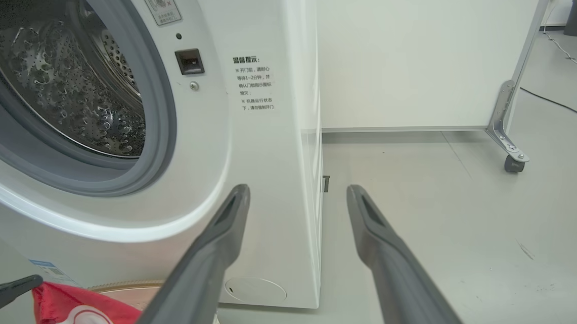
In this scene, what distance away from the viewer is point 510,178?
718mm

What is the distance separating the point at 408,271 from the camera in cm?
6.6

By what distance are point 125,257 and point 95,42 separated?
531 millimetres

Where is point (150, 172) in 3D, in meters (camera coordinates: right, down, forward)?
(-0.170, 0.013, 0.303)

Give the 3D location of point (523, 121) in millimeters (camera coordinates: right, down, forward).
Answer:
(950, -167, 987)

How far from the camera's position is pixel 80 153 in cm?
38.8

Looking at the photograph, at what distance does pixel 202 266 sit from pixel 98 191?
1.169ft

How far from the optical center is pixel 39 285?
0.766ft

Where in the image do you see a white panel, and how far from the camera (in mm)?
(405, 53), 739 mm

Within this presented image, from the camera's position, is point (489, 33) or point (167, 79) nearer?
point (167, 79)

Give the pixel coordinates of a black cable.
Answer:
[561, 105]

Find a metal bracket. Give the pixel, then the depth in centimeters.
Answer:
(503,109), 78.8 centimeters

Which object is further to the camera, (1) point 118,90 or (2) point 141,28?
(1) point 118,90

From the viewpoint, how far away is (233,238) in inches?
3.24

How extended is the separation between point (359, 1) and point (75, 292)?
0.83 metres

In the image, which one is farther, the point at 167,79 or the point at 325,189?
the point at 325,189

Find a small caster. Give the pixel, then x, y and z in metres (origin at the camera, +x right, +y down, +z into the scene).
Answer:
[514,163], at (0.671, 0.004, 0.716)

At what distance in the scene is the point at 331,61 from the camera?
2.554 feet

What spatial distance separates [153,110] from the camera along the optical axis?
0.837 ft

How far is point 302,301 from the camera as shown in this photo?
42.2 centimetres

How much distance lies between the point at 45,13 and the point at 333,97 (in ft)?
2.39
